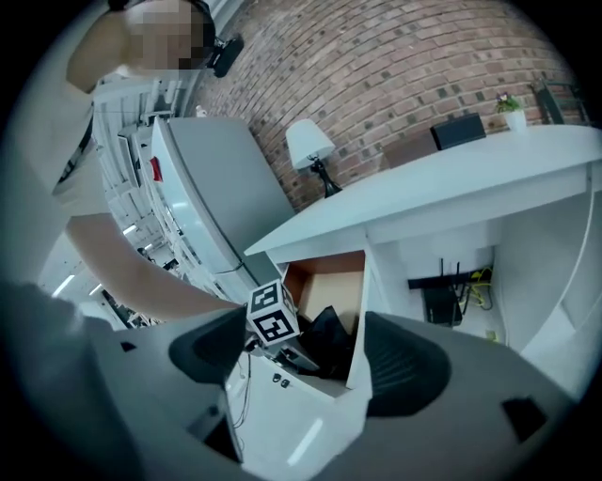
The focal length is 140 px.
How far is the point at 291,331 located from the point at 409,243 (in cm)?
49.2

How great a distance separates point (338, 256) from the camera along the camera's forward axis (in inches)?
15.77

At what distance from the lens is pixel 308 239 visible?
0.326 metres

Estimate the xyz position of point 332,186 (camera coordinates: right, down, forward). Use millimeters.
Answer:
(138, -249, 624)

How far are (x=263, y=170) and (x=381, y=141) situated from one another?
65.3 centimetres

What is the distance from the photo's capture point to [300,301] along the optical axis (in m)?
0.488

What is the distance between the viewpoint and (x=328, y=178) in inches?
24.44

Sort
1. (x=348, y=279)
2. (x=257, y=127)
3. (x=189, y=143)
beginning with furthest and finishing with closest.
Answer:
(x=257, y=127)
(x=189, y=143)
(x=348, y=279)

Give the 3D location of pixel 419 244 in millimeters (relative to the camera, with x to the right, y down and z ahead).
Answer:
(424, 16, 433)

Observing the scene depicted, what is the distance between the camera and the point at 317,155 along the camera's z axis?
0.584 m

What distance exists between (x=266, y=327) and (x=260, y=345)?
0.226 ft

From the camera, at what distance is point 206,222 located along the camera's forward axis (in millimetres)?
500

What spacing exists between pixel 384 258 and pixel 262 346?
1.045ft

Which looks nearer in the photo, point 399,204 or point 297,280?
point 399,204

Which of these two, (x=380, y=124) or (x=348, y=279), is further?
(x=380, y=124)

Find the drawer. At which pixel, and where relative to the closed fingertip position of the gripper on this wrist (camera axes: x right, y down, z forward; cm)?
(324, 277), offset (8.2, 7.9, 38.2)

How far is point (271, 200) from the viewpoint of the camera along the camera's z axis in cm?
78.9

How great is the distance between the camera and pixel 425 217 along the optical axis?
0.174 m
